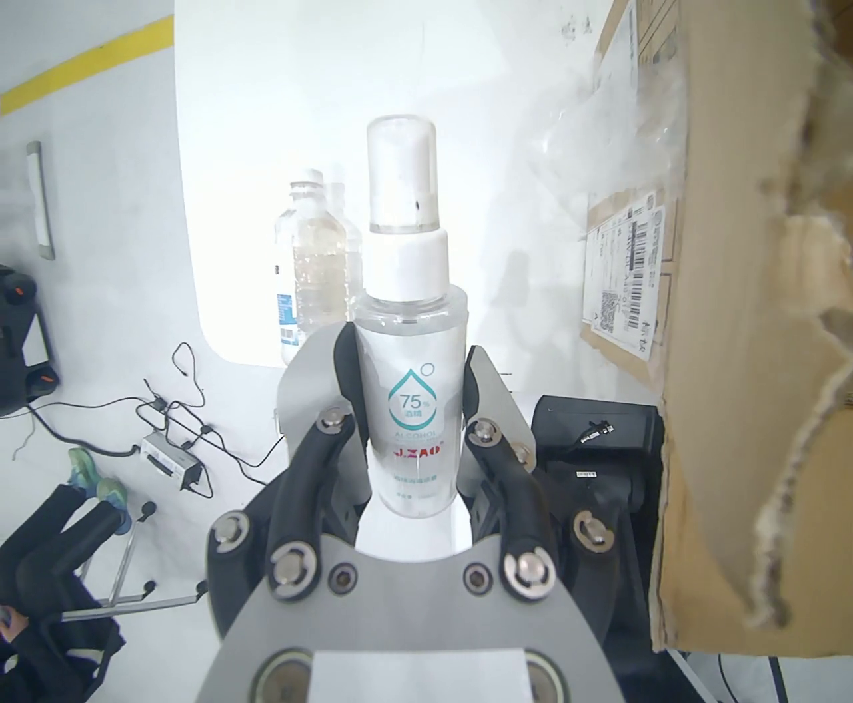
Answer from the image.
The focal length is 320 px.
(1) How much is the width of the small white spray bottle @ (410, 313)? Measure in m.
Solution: ~0.037 m
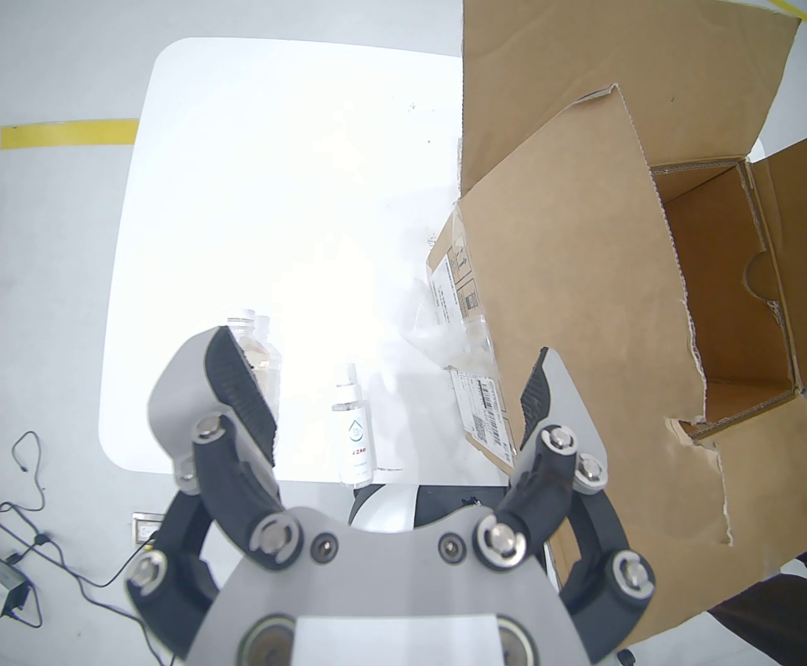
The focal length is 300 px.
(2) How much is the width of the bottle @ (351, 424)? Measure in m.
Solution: ~0.041 m
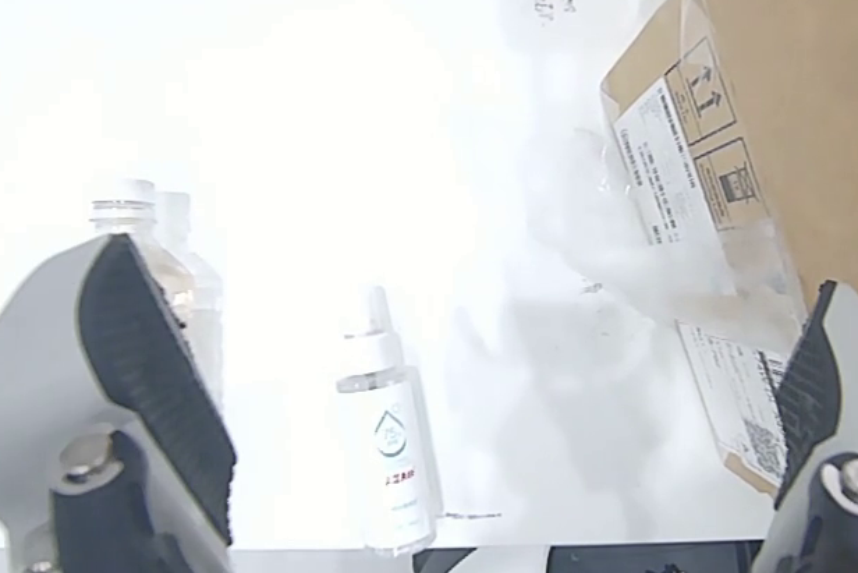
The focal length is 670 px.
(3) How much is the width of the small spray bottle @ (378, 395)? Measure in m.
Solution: ~0.041 m
